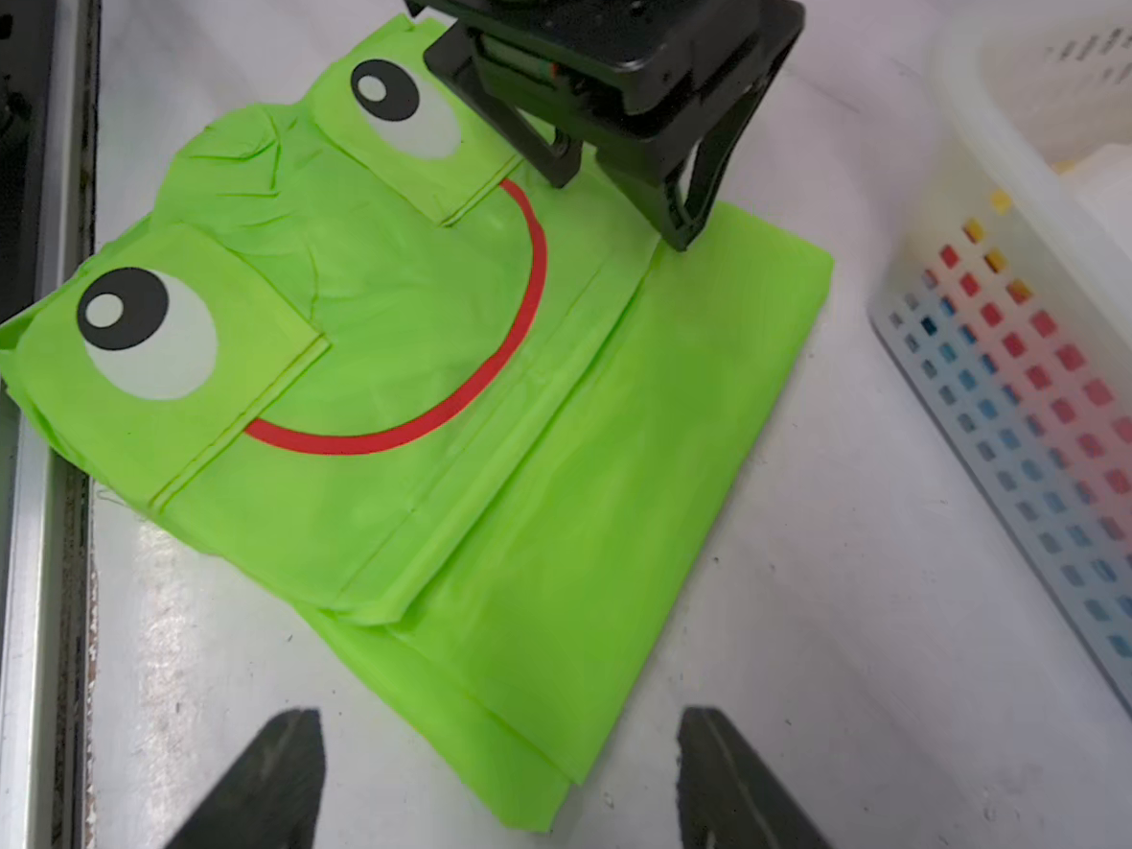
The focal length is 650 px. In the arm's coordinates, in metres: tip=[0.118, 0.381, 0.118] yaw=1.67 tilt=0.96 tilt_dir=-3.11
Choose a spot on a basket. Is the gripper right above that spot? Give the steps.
Basket: at (1096, 450)
Where the gripper would land: (471, 746)
Offset right in the image ≈ 0.170 m
Offset up in the image ≈ 0.071 m
Image right, in the arm's axes = (cos(yaw), sin(yaw)) = (cos(1.67), sin(1.67)) = (-0.099, 0.995)
Image up, in the arm's axes = (-sin(yaw), cos(yaw)) = (-0.995, -0.099)
Move = offset right × image right + offset up × image up = 0.170 × (-0.099, 0.995) + 0.071 × (-0.995, -0.099) = (-0.087, 0.162) m
Goal = tip + move = (0.118, 0.381) + (-0.087, 0.162) = (0.031, 0.543) m
Length of the move = √((-0.087)² + 0.162²) = 0.184 m
Lined up (within 0.02 m)? 0.184 ≥ 0.02, so no
